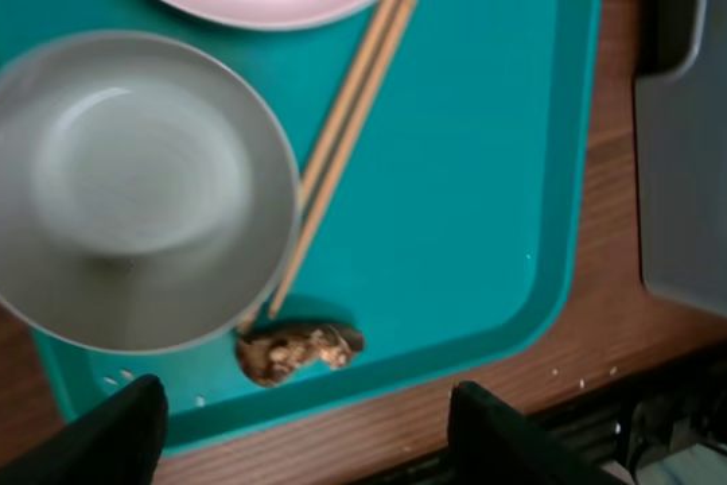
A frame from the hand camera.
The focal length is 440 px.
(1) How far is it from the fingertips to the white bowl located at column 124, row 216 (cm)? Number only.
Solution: 14.5
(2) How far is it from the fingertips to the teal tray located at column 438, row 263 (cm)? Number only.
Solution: 18.7
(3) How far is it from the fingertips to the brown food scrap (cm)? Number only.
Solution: 13.0
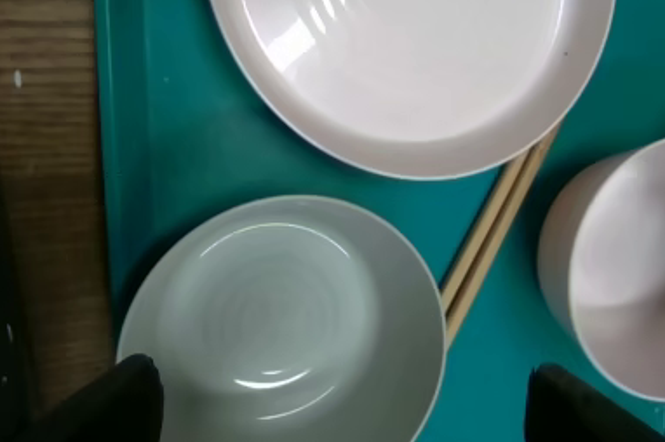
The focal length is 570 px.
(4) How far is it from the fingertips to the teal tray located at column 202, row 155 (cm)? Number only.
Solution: 15.3
